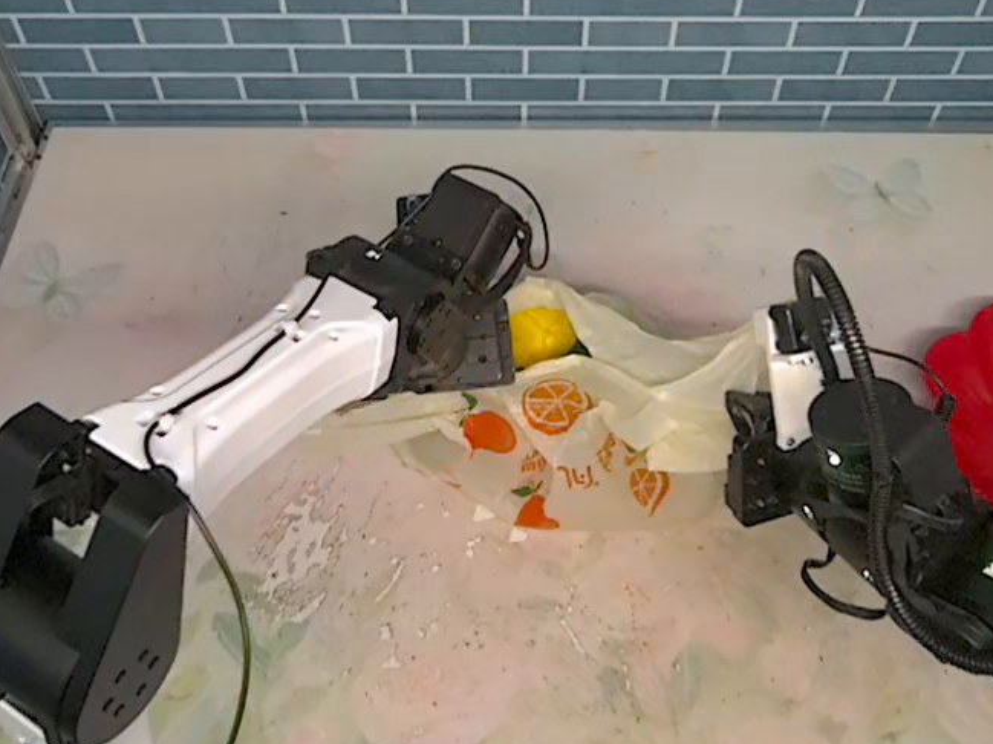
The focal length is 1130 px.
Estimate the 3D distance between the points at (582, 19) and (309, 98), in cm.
31.8
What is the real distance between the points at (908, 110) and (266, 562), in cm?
83.7
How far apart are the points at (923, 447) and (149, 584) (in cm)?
38.6
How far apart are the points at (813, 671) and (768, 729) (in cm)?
5.7
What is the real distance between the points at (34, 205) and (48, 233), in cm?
3.8
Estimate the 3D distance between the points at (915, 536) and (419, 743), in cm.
43.0
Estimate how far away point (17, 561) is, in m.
0.507
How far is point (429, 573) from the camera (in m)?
0.914
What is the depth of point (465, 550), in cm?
92.7
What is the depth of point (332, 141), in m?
1.227
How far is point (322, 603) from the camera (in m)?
0.899
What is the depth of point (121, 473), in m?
0.494
